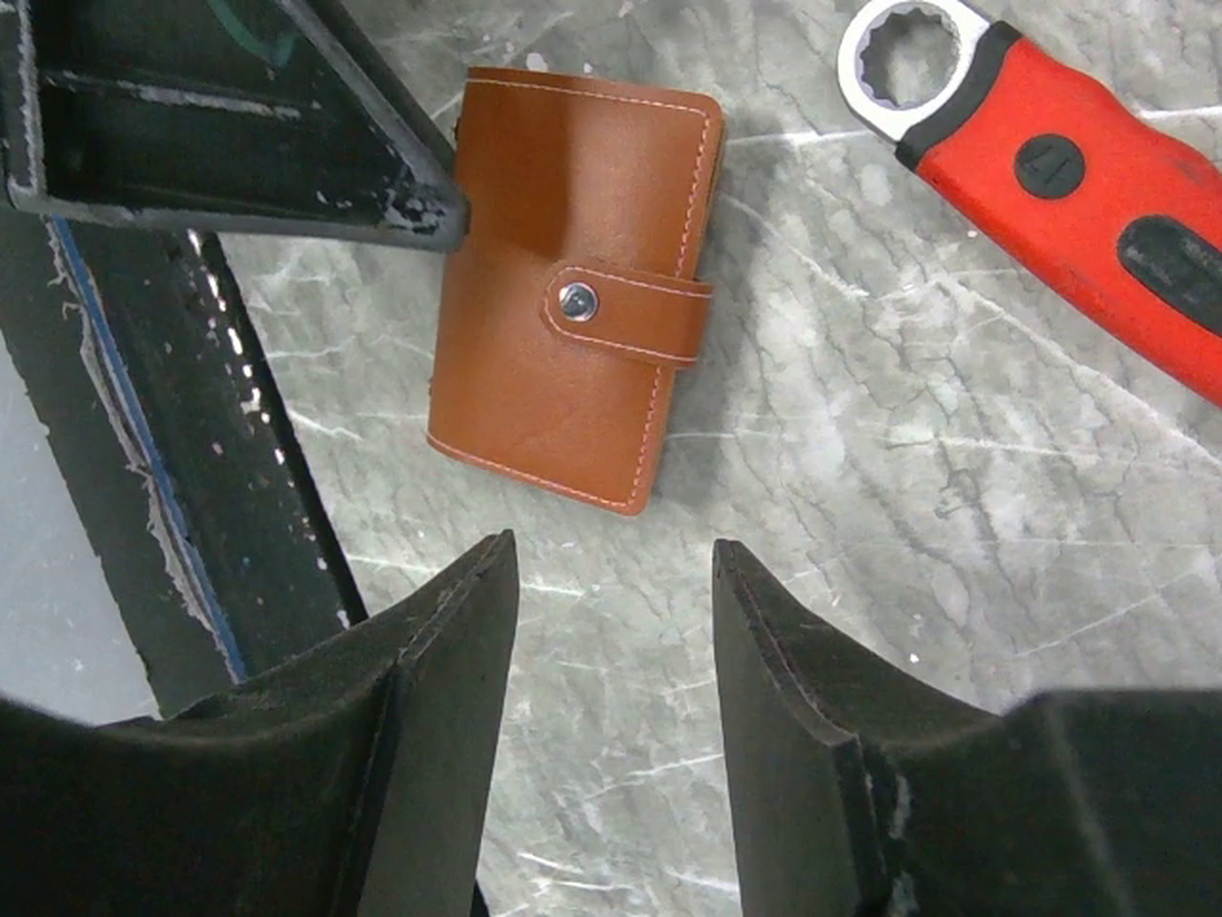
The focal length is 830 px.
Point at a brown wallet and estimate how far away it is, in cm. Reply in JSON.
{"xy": [573, 295], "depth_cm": 20.5}
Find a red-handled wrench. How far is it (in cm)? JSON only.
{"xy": [1106, 205], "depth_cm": 16.9}
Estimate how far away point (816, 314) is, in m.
0.211
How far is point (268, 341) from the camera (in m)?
0.283
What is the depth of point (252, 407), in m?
0.292
